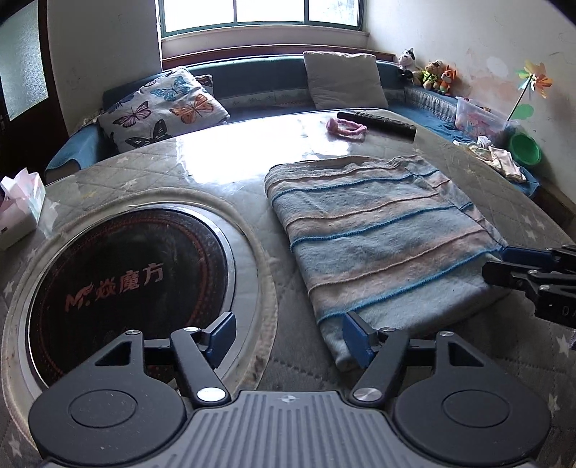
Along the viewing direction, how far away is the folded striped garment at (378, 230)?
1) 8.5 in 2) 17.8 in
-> 1
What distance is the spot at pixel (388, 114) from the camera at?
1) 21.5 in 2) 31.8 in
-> 1
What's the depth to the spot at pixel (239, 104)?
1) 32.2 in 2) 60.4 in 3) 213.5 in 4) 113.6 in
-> 2
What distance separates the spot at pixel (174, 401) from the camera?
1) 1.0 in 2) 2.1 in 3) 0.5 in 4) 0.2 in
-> 2
